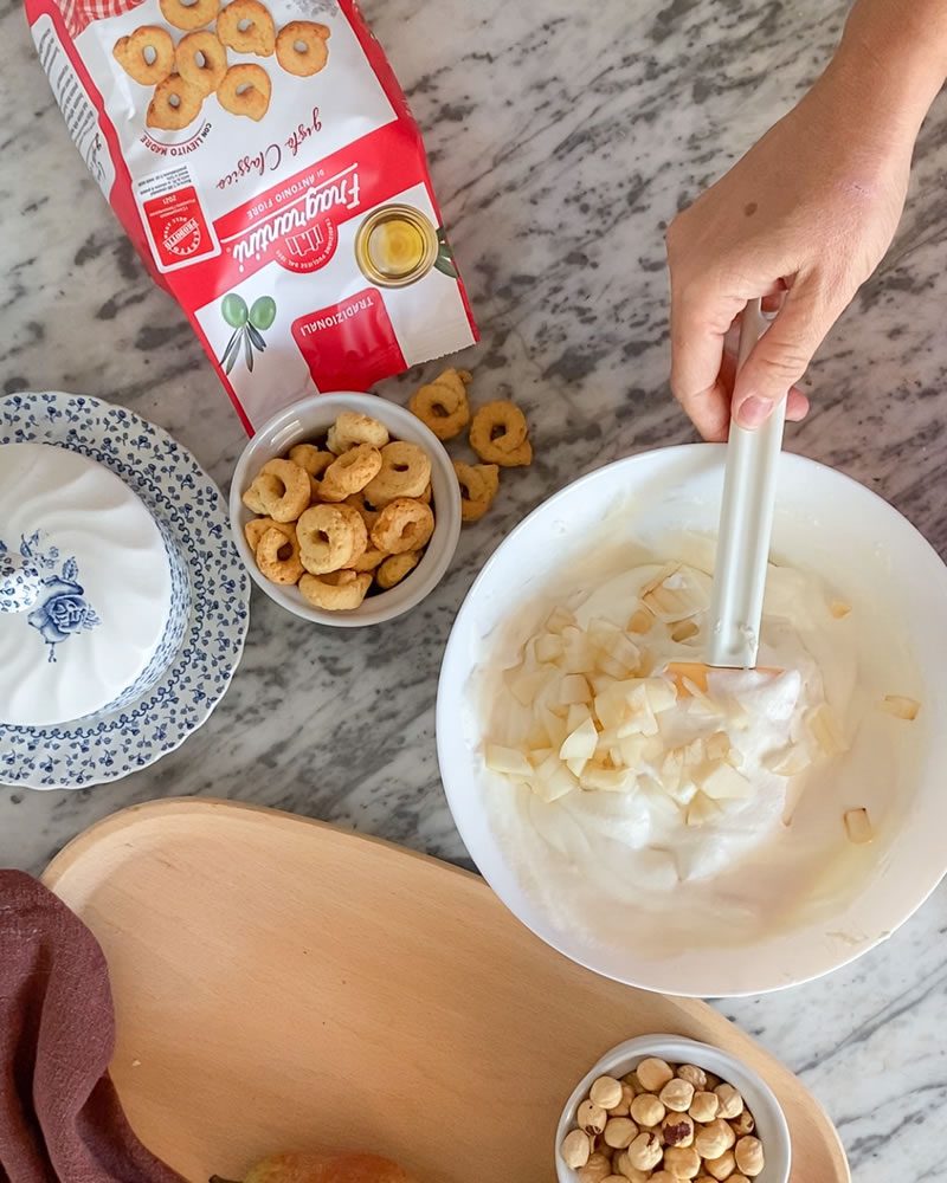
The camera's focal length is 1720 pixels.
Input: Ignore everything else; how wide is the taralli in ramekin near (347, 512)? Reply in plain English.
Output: Somewhere near 9.9 centimeters.
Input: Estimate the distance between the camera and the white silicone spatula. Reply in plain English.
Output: 67.7 centimeters from the camera.
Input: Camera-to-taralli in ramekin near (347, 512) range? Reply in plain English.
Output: Roughly 72.2 centimeters from the viewpoint.
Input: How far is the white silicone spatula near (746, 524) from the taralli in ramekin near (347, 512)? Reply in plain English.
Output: Somewhere around 16.7 centimeters.
